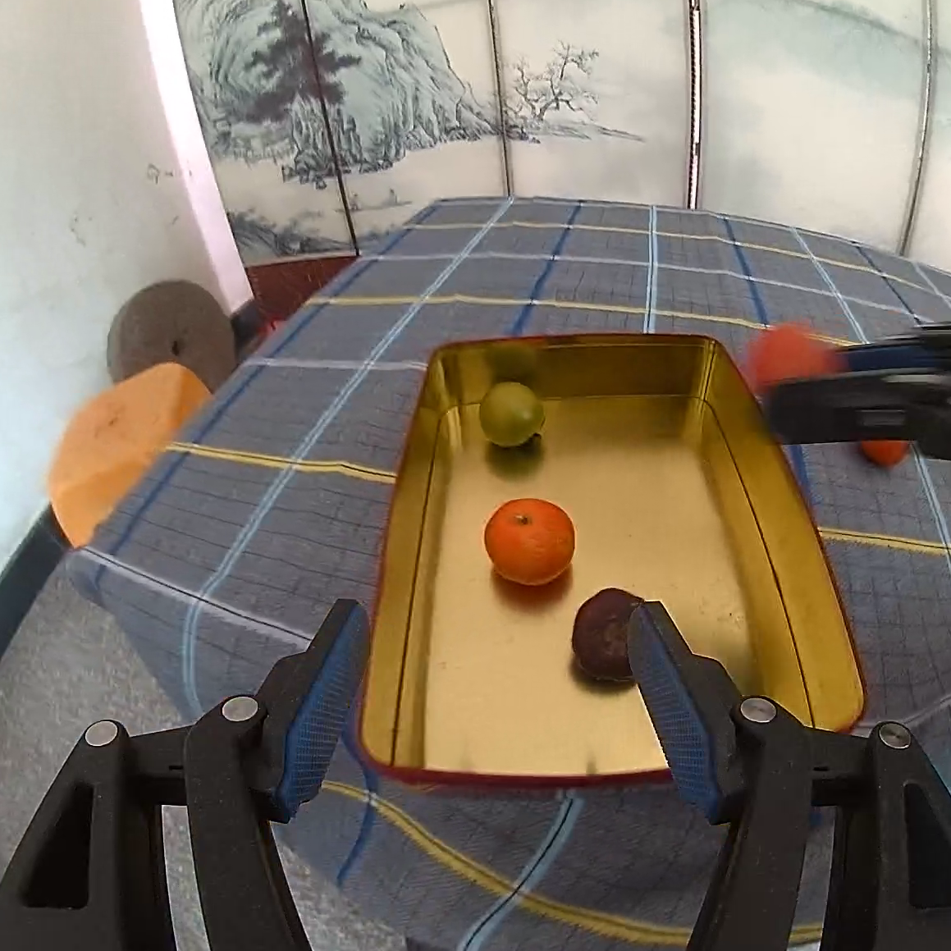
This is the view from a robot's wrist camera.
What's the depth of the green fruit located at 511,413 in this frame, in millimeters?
279 mm

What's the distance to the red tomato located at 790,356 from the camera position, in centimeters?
13.0 cm

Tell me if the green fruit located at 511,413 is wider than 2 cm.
Yes

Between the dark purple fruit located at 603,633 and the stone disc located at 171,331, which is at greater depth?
The stone disc

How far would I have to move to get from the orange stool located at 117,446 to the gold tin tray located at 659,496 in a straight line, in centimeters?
77.6 cm

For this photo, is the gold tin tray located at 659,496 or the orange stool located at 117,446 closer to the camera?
The gold tin tray

